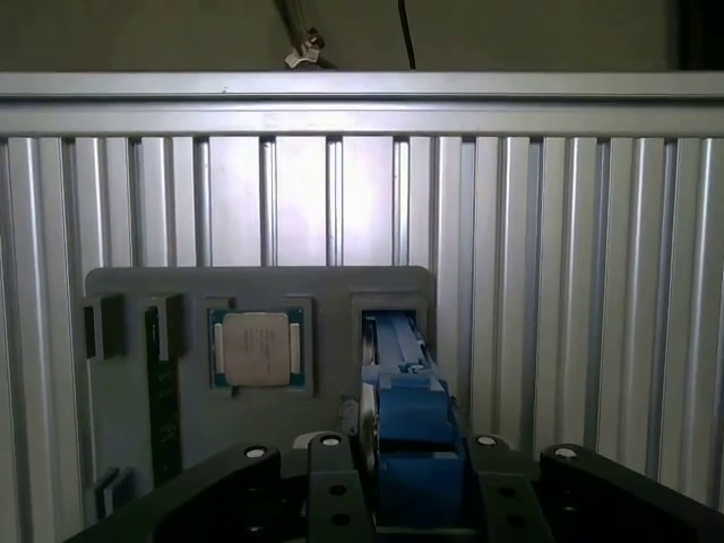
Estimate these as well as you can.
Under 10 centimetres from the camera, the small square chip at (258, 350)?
no
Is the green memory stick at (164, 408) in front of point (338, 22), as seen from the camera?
yes
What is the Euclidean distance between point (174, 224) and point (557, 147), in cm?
~22.9 centimetres
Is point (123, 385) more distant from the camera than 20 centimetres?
yes
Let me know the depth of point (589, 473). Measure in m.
Looks like 0.100 metres.
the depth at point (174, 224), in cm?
Around 26.4 centimetres.
